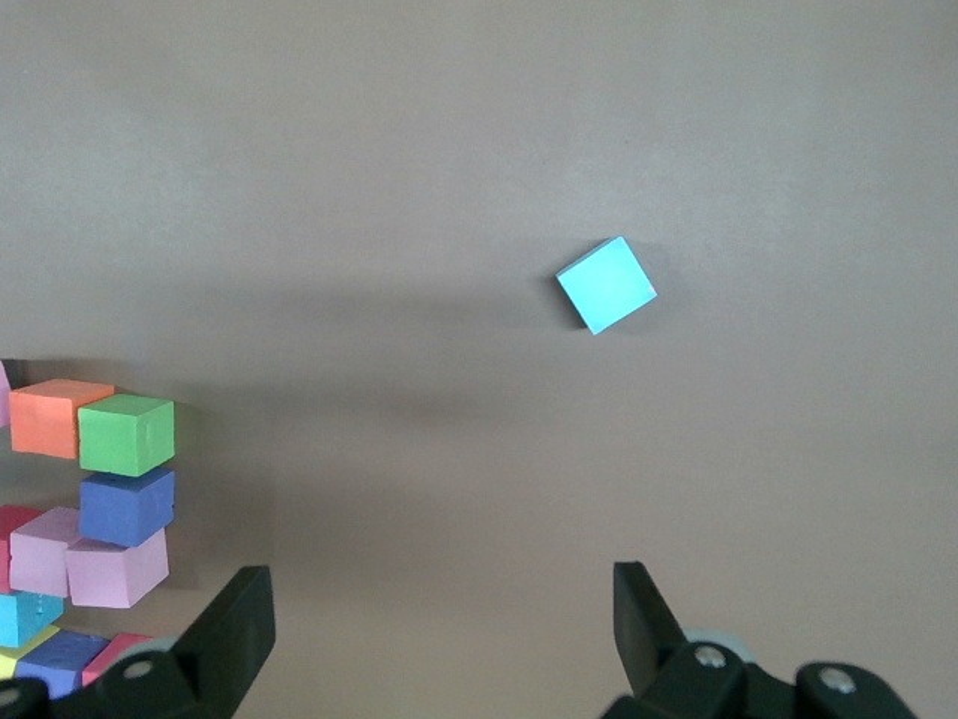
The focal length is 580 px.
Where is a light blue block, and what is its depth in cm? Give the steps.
Position in the image: (605, 286)
Edges: (572, 306), (639, 264)
Size in pixels = sqrt((639 - 572)^2 + (306 - 264)^2) = 79 px
Physical size: about 6.4 cm
Distance from the camera = focal length * physical size / size in pixels = 580 * 6.4 / 79 = 47.0 cm
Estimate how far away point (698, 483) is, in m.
0.56
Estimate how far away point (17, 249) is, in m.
0.57
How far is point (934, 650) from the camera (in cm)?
56.7
